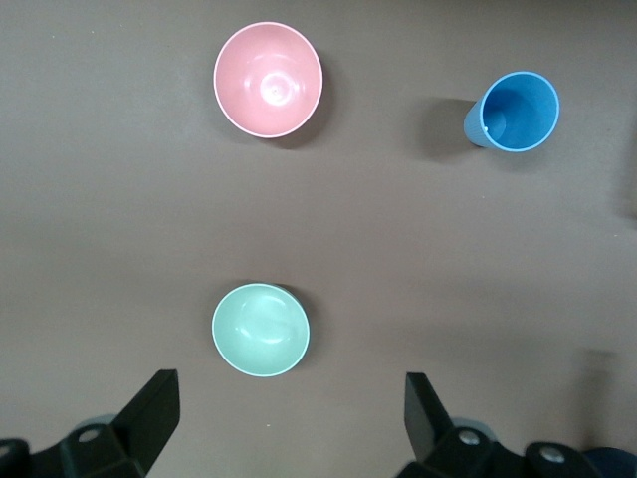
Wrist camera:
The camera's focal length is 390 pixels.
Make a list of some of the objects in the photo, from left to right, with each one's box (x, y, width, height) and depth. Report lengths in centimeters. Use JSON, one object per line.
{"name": "mint green bowl", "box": [212, 283, 98, 94], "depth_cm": 57.5}
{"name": "pink bowl", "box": [214, 22, 108, 115], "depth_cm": 51.2}
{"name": "blue plastic cup", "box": [464, 72, 95, 80], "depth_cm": 47.1}

